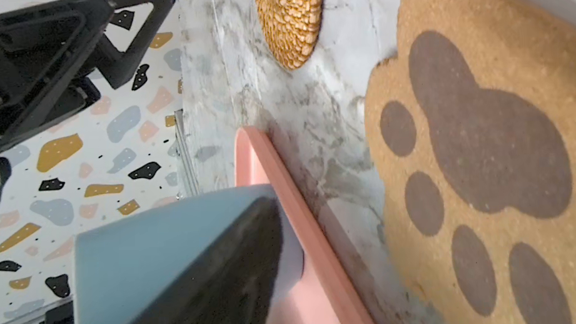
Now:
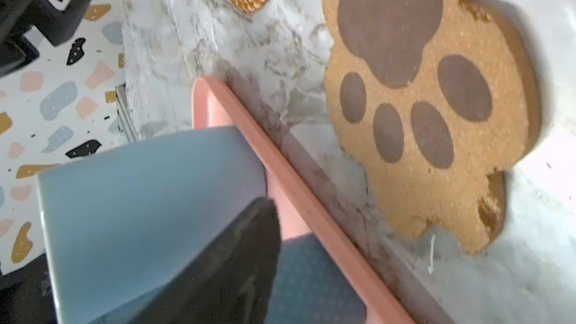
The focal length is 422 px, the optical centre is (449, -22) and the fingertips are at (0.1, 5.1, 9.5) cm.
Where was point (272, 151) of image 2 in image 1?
[307, 221]
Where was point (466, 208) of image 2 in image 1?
out of view
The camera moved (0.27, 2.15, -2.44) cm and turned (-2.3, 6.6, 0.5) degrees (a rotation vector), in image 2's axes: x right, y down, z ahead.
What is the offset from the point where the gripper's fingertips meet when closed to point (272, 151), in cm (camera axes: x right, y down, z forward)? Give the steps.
Same point in image 1: (307, 221)
Lens distortion: small
Corrected for the turn = (307, 221) rotated by (2.3, -6.6, -0.5) degrees = (257, 211)
Disparity in y = 211 - 151 = 60 px
Pixels from centre = 211 - (-22) = 233 px
Depth = (focal length * move down - pixels from centre * move ahead) / disparity = (422 * 2.15 - 233 * (-2.44)) / 60 = (907.3 - (-568.52)) / 60 = 1475.82 / 60 = 24.6 cm
Right of the camera ~ -10.4 cm
Down from the camera ~ 9.5 cm
Offset = (right, down, depth) - fingertips = (-10.4, 9.5, 24.6) - (0.1, 5.1, 9.5) = (-10.5, 4.4, 15.1) cm
Would the fingertips close on that exact spot? no
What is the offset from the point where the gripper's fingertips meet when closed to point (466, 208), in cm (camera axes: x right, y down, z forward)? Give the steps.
Same point in image 1: out of view, so can't triangulate
Depth by eye ~ 14.6 cm
Right of the camera ~ 0.6 cm
Down from the camera ~ 7.4 cm
Offset = (right, down, depth) - fingertips = (0.6, 7.4, 14.6) - (0.1, 5.1, 9.5) = (0.5, 2.3, 5.1) cm
Would the fingertips close on that exact spot? no
